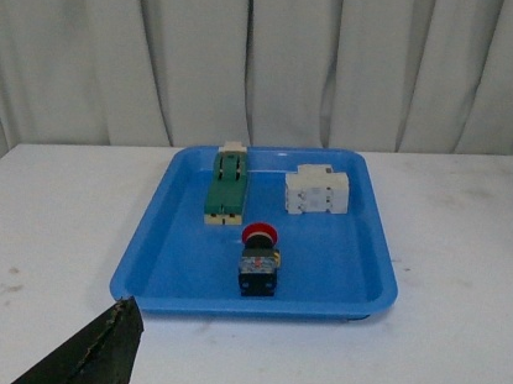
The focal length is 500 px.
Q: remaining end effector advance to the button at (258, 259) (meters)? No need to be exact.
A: Around 0.31 meters forward.
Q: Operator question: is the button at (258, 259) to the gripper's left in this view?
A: yep
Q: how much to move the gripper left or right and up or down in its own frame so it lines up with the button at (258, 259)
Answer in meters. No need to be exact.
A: Move the gripper 0.03 meters left and 0.22 meters down.
